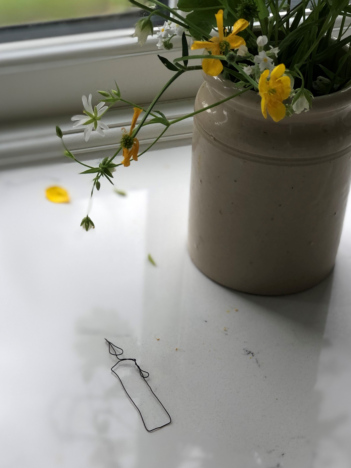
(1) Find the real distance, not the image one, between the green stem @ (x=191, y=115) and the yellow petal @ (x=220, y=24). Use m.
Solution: ~0.049 m.
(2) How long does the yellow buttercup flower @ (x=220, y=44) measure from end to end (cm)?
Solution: ~2.9 cm.
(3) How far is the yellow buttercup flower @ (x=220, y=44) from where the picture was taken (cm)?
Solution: ~36.3 cm.
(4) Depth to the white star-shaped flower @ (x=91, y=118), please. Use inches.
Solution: ~15.7 in.
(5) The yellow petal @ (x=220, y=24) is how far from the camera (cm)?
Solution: ~35.3 cm.
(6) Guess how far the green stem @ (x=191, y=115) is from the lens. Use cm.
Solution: ~38.5 cm.
